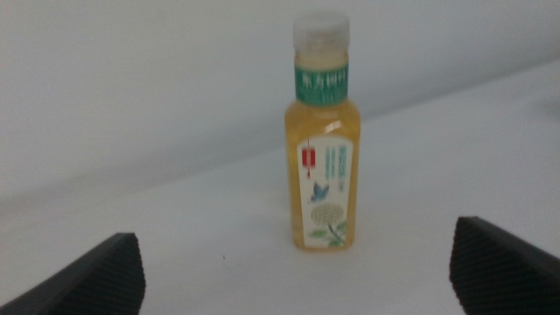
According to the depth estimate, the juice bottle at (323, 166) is 31.7 cm from the camera.
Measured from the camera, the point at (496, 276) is 9.7 cm away.
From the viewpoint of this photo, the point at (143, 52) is 42.6 cm away.
